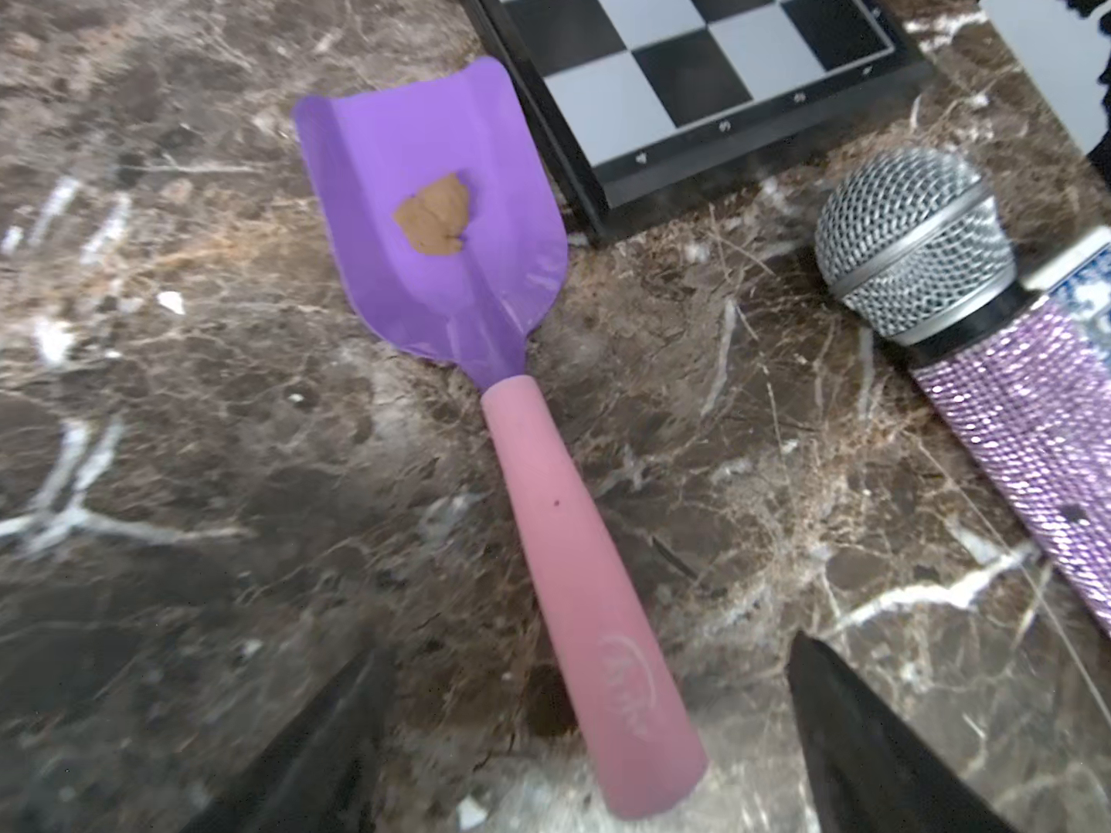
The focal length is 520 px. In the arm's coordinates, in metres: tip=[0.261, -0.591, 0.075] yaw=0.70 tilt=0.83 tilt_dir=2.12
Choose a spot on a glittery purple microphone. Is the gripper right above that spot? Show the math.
Glittery purple microphone: at (1109, 482)
Spot straight below the gripper: (563, 642)
Gap right in the picture: about 0.147 m
Gap up in the picture: about 0.037 m
Picture right, in the arm's axes = (cos(yaw), sin(yaw)) = (cos(0.70), sin(0.70)) = (0.765, 0.644)
Picture up, in the arm's axes = (-sin(yaw), cos(yaw)) = (-0.644, 0.765)
Move = gap right * picture right + gap up * picture up = 0.147 * (0.765, 0.644) + 0.037 * (-0.644, 0.765) = (0.089, 0.123) m
New position = tip + move = (0.261, -0.591) + (0.089, 0.123) = (0.350, -0.468) m
Distance to move = sqrt(0.089^2 + 0.123^2) = 0.152 m
Lined up (within 0.02 m)? 0.152 >= 0.02, so no
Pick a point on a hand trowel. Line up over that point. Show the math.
Hand trowel: at (578, 561)
Spot straight below the gripper: (563, 642)
Gap right in the picture: about 0.003 m
Gap up in the picture: about 0.018 m
Picture right, in the arm's axes = (cos(yaw), sin(yaw)) = (cos(0.70), sin(0.70)) = (0.765, 0.644)
Picture up, in the arm's axes = (-sin(yaw), cos(yaw)) = (-0.644, 0.765)
Move = gap right * picture right + gap up * picture up = 0.003 * (0.765, 0.644) + 0.018 * (-0.644, 0.765) = (-0.009, 0.016) m
New position = tip + move = (0.261, -0.591) + (-0.009, 0.016) = (0.252, -0.575) m
Distance to move = sqrt((-0.009)^2 + 0.016^2) = 0.018 m
Lined up already (within 0.02 m)? 0.018 < 0.02, so yes
